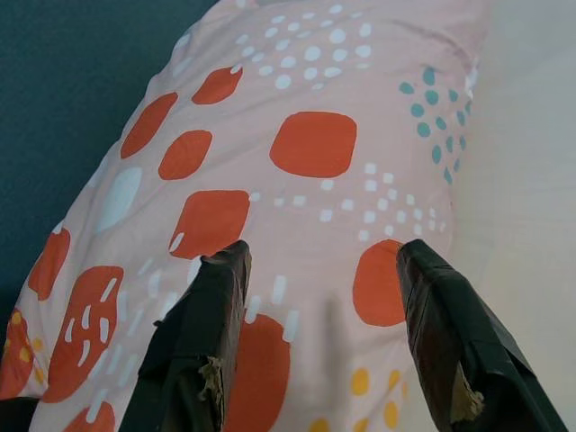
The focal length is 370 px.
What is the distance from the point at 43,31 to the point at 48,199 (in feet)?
0.594

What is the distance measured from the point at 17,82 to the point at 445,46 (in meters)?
0.407

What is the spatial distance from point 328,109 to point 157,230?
0.141m

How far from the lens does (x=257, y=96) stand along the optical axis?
276 millimetres

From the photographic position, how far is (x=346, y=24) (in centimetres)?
30.4

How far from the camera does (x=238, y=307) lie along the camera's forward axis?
9.1cm

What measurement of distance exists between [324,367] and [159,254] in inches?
4.57

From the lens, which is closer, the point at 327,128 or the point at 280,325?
the point at 280,325

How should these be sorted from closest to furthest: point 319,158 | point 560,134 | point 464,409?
point 464,409
point 319,158
point 560,134

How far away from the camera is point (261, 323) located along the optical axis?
0.643 ft

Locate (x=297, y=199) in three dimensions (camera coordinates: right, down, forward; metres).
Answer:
(0.006, -0.008, 0.227)

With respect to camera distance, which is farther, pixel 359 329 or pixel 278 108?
pixel 278 108

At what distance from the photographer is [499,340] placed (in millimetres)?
68

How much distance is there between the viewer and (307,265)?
21.1cm

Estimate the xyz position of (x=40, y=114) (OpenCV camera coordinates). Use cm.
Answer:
(-26.3, -10.4, 38.7)

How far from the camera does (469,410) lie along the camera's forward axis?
2.58 inches

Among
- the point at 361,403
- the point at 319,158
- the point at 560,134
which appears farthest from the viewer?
the point at 560,134

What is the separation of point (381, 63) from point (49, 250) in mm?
284

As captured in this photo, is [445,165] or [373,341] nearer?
[373,341]

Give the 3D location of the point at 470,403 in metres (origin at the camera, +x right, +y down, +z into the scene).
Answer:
(0.033, 0.034, 0.065)

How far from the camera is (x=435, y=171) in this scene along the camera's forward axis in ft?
0.875

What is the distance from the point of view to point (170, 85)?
324 millimetres

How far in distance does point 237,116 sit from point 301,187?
0.082 meters
